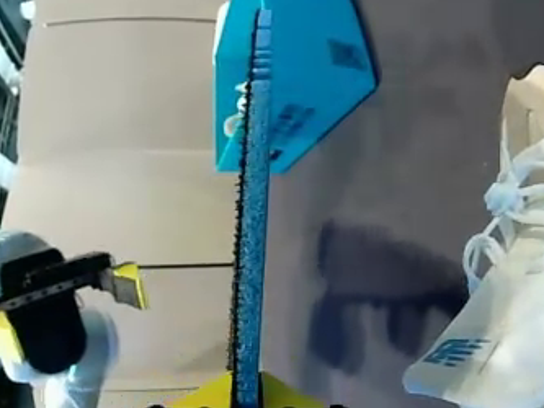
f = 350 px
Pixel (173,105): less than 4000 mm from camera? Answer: yes
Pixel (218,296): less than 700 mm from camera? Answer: no
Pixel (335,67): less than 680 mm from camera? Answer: yes
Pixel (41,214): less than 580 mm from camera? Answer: no
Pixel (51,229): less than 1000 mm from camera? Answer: no
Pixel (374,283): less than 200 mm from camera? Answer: no
